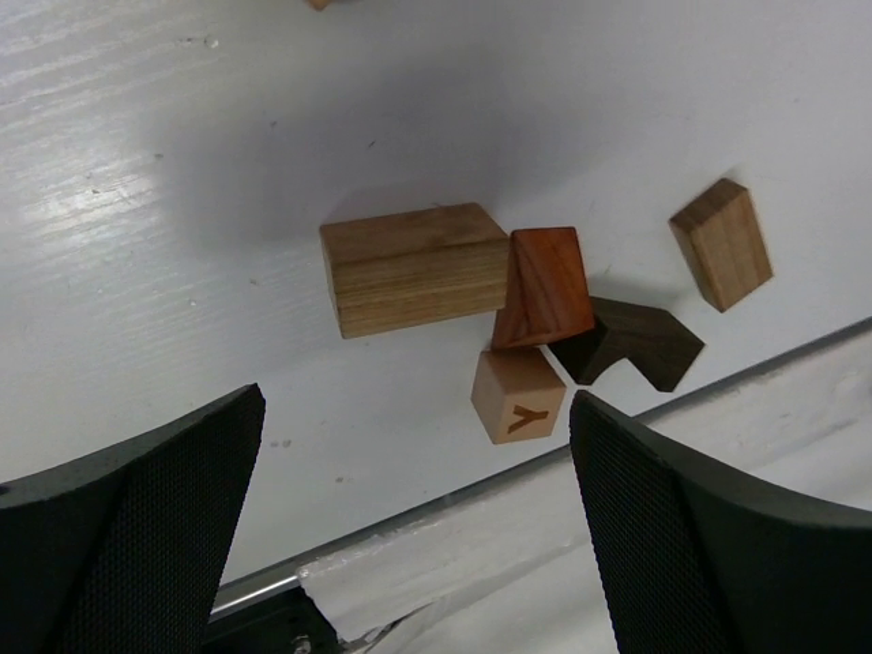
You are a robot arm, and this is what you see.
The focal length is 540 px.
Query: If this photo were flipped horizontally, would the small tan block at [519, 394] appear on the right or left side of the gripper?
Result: left
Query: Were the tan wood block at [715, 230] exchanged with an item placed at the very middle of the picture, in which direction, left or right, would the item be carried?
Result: right
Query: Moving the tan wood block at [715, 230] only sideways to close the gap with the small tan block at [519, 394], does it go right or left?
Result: left
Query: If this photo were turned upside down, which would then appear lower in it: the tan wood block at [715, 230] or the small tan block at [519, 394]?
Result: the tan wood block
